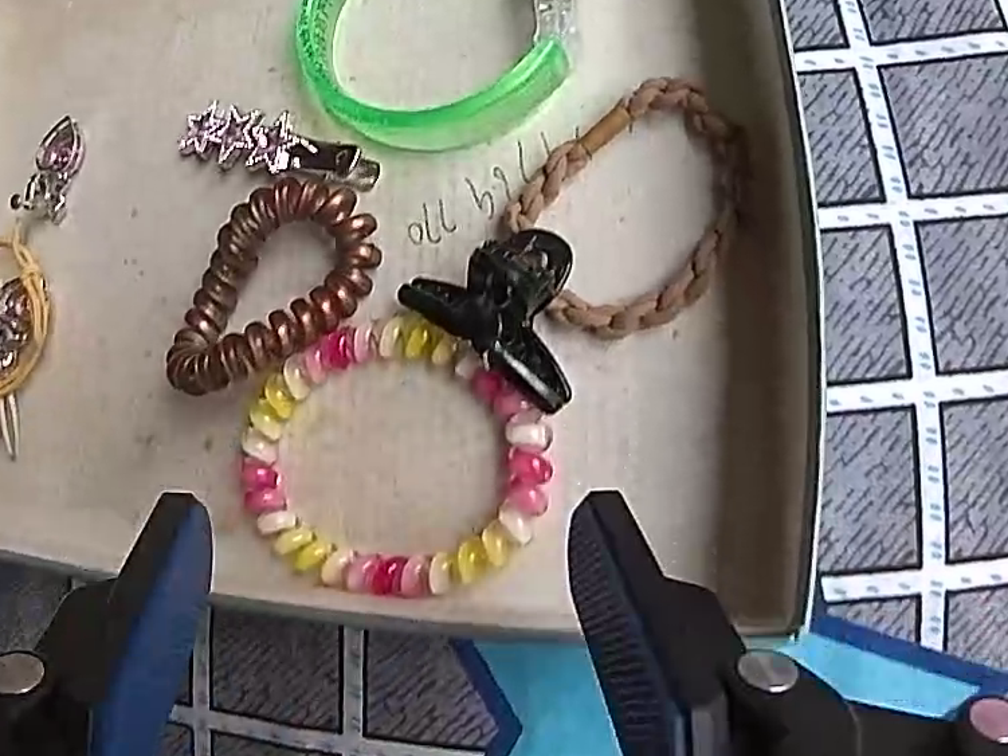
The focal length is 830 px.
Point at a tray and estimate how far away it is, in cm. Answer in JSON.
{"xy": [136, 4], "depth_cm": 25.6}
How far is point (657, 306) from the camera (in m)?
0.164
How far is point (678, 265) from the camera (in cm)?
16.9
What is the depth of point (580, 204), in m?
0.180
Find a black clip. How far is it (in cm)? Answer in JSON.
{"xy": [516, 277], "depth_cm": 16.0}
